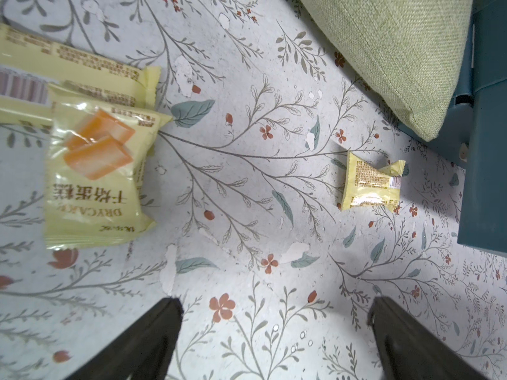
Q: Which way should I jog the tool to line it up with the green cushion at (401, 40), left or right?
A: Right.
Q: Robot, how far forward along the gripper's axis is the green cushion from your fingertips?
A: Approximately 4.7 inches.
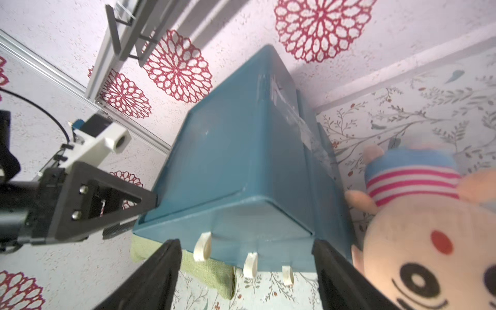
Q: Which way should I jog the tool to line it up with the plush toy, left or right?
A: Right.
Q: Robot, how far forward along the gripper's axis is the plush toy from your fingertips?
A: Approximately 0.9 inches.
